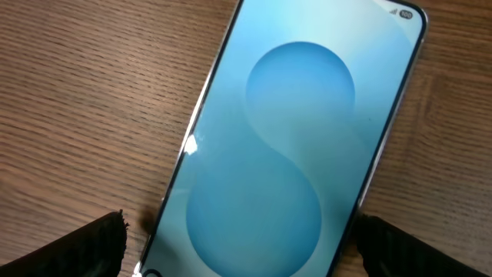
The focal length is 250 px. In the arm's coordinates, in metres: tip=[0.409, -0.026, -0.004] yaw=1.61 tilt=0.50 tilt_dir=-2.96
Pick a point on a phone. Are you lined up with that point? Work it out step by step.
Phone: at (296, 108)
Spot straight below the gripper: (244, 227)
Error right in the picture ≈ 0.020 m
Error up in the picture ≈ 0.045 m
Picture right, in the arm's axes = (cos(yaw), sin(yaw)) = (cos(1.61), sin(1.61)) = (-0.039, 0.999)
Picture up, in the arm's axes = (-sin(yaw), cos(yaw)) = (-0.999, -0.039)
Move = error right * picture right + error up * picture up = 0.020 * (-0.039, 0.999) + 0.045 * (-0.999, -0.039) = (-0.046, 0.018) m
Target = tip + move = (0.409, -0.026) + (-0.046, 0.018) = (0.363, -0.008) m
Length of the move = sqrt((-0.046)^2 + 0.018^2) = 0.049 m
Lined up (within 0.02 m)? 0.049 >= 0.02, so no
